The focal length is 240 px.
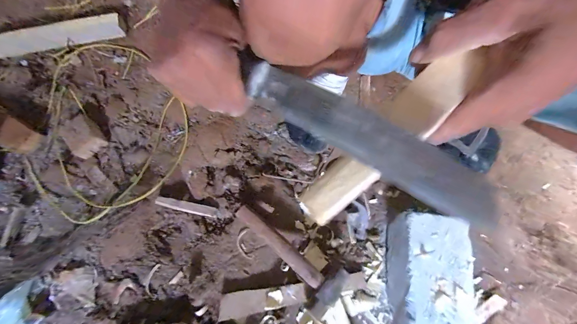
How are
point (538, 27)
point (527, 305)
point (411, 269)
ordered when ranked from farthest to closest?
point (527, 305)
point (411, 269)
point (538, 27)

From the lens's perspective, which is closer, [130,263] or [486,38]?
[486,38]

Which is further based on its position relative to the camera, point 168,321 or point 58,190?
point 58,190

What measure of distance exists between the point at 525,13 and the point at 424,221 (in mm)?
377

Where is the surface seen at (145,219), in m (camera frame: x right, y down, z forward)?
(-0.281, 0.114, 0.476)

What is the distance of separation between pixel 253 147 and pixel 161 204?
8.64 inches

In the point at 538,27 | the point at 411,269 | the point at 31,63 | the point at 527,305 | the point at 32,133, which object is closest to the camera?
the point at 538,27

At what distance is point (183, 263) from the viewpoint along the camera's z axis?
0.465 m

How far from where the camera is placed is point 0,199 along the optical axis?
0.478 m

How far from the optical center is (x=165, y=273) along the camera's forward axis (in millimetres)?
460

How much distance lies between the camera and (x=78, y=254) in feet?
1.545

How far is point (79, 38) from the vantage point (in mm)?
581

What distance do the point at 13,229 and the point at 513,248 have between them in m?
0.977

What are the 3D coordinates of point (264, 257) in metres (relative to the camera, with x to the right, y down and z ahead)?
(-0.046, 0.186, 0.470)

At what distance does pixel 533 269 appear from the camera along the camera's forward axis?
461 millimetres

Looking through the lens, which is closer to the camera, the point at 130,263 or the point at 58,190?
the point at 130,263

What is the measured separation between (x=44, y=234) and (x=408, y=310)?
692 millimetres

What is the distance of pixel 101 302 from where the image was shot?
1.469ft

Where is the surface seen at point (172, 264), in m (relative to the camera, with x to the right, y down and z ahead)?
(-0.223, 0.198, 0.468)

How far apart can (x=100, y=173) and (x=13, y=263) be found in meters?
0.210

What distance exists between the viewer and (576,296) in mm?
446

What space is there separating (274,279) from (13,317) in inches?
17.44

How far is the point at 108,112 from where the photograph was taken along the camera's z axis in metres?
0.551
